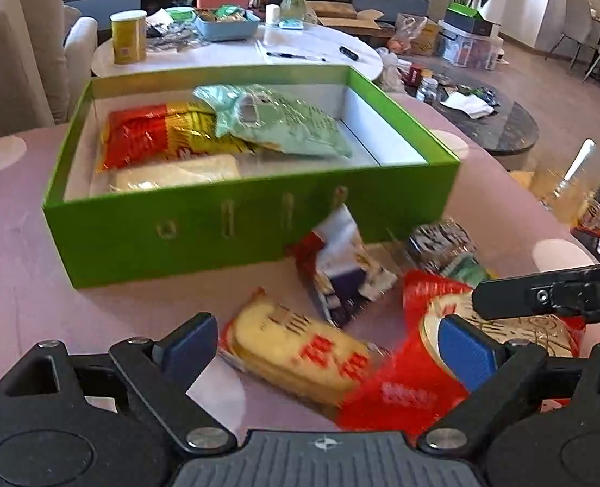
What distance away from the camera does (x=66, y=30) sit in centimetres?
61.1

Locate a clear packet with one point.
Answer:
[174,176]

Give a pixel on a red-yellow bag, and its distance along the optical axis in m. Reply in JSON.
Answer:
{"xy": [152, 134], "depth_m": 0.314}

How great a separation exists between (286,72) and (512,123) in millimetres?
873

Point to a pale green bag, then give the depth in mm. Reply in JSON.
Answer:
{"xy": [281, 122], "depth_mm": 320}

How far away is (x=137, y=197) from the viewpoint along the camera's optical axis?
20.7 cm

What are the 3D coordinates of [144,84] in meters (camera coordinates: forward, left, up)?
(0.345, 0.149, 0.147)

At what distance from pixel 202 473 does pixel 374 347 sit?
0.163 metres

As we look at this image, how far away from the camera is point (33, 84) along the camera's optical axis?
0.427 meters

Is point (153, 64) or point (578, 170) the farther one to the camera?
point (153, 64)

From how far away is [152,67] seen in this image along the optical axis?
791 millimetres

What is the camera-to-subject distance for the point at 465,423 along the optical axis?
0.209 ft

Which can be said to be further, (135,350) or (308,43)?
(308,43)

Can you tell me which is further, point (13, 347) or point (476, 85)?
point (476, 85)

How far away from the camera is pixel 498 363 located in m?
0.096

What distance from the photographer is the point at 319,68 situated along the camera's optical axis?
0.391 metres

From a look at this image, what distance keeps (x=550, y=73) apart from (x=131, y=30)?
147.10 inches

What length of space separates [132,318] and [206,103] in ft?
0.722

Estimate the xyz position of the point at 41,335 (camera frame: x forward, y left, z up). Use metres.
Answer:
(0.208, 0.158, -0.057)

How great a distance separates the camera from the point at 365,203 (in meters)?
0.262
